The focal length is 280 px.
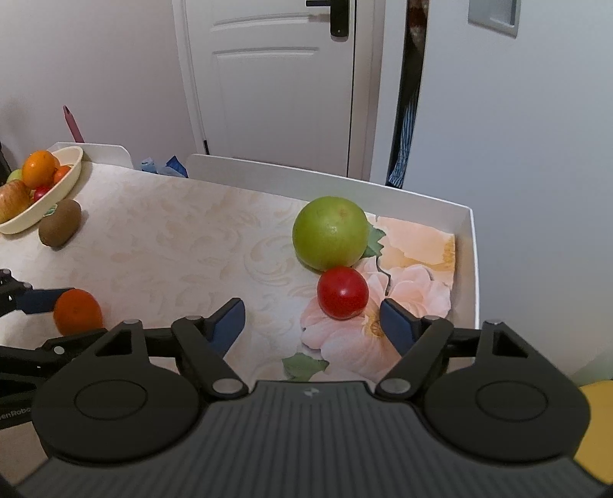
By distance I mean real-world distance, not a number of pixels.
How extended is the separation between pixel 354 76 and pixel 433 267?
3.141 feet

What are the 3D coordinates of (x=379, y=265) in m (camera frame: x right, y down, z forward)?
(0.052, 0.022, 0.208)

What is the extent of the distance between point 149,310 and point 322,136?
43.62 inches

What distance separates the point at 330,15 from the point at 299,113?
44.3cm

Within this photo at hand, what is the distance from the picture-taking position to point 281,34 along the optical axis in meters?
0.901

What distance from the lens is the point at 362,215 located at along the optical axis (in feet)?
0.618

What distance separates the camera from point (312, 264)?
7.69 inches

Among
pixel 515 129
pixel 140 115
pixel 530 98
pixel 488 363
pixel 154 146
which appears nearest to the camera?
pixel 488 363

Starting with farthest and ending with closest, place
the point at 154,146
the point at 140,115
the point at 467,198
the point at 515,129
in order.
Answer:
the point at 154,146
the point at 140,115
the point at 467,198
the point at 515,129

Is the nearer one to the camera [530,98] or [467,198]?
[530,98]

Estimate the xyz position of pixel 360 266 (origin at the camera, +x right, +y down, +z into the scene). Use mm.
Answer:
(37, 22, 208)

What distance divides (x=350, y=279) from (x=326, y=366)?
0.054m

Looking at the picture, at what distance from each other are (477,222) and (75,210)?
449 mm

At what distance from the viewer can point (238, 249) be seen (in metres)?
0.223

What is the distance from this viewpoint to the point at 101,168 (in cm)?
33.1

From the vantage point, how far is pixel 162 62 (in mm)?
997

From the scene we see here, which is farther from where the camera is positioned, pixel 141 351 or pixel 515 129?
pixel 515 129

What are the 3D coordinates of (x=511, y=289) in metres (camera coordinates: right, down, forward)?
(0.288, 0.076, 0.330)

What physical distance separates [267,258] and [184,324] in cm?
13.1

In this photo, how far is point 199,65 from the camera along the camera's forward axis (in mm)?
1092

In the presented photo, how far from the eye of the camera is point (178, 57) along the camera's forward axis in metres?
1.067

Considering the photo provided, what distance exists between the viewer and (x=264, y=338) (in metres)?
0.169

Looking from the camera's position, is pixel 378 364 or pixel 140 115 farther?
pixel 140 115
